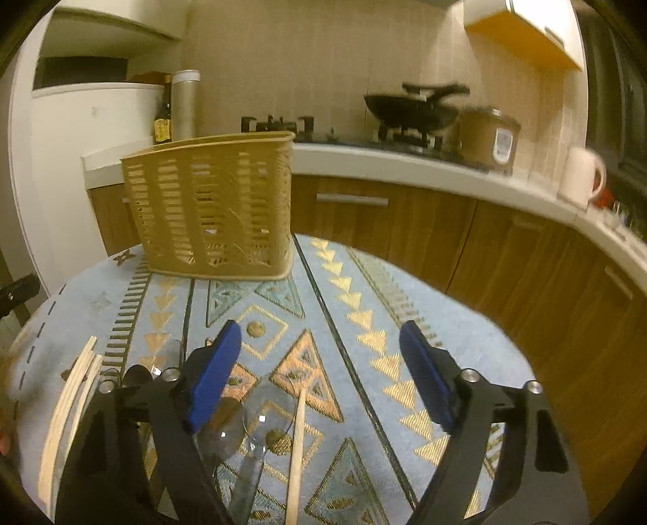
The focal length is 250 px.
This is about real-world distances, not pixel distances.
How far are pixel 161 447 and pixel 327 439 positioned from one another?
0.12 meters

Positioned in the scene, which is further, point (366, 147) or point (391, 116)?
point (391, 116)

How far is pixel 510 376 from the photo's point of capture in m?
0.16

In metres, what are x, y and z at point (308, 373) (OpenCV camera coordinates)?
(-0.011, 0.084, 0.175)

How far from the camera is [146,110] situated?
592mm

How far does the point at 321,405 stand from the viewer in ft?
0.50

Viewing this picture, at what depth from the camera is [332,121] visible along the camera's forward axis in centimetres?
89.5

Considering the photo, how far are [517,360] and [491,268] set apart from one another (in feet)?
1.66

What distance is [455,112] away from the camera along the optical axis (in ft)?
1.81

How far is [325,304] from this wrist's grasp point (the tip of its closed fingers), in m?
0.11

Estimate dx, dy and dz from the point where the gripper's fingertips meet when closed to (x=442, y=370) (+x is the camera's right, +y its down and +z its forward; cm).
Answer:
(4.0, 0.1, -5.7)

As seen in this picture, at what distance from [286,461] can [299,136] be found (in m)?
0.69

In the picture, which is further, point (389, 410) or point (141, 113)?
point (141, 113)

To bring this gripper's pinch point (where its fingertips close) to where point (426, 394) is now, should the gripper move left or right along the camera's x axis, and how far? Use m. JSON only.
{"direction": "right", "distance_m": 0.038}

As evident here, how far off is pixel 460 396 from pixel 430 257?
555mm

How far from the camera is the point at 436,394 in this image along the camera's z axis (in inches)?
2.69

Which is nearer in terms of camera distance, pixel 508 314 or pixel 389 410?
pixel 389 410

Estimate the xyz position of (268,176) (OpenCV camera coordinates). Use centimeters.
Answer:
(-4.6, -7.4, 20.1)

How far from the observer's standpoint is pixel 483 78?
2.378ft

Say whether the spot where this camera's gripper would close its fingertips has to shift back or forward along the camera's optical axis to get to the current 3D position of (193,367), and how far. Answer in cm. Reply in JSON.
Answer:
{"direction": "back", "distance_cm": 5.6}

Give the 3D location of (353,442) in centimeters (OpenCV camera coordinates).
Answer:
(2.0, 11.7, 13.0)

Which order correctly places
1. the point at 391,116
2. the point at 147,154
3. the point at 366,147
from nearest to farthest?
the point at 147,154
the point at 366,147
the point at 391,116

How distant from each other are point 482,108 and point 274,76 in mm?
825

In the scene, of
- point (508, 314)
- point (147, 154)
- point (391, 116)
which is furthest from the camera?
point (508, 314)

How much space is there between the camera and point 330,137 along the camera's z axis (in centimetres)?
53.0

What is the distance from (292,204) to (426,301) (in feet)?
1.10

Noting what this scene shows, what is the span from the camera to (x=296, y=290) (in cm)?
25.4
